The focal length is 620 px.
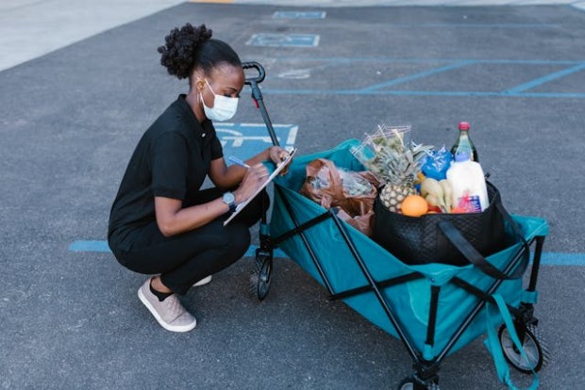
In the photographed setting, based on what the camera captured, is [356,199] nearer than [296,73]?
Yes

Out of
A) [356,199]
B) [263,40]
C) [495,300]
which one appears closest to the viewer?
[495,300]

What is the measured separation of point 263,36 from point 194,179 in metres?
7.50

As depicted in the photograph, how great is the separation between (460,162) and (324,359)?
1.11 m

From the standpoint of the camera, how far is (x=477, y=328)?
8.63 ft

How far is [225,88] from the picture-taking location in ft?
9.23

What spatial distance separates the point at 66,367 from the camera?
113 inches

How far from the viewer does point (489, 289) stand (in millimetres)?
2537

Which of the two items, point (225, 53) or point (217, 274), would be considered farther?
point (217, 274)

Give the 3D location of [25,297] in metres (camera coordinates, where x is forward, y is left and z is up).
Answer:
(3.38, 1.45, -0.56)

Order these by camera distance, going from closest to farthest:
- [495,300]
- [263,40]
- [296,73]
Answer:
[495,300] → [296,73] → [263,40]

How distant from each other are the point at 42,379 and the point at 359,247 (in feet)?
5.07

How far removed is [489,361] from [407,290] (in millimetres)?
744

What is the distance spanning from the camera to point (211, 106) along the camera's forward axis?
286cm

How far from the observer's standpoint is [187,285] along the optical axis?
9.98 ft

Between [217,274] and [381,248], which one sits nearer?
[381,248]

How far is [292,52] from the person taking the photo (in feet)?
29.5

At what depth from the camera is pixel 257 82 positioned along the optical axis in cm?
329

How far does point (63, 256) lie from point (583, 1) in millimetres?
13481

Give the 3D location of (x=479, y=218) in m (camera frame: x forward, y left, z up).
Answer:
(2.51, -0.75, -0.09)

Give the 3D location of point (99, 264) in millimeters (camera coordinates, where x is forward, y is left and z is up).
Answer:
(3691, 1145, -411)

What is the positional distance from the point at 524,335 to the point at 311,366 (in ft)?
3.18

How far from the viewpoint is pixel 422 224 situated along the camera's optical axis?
2.52m
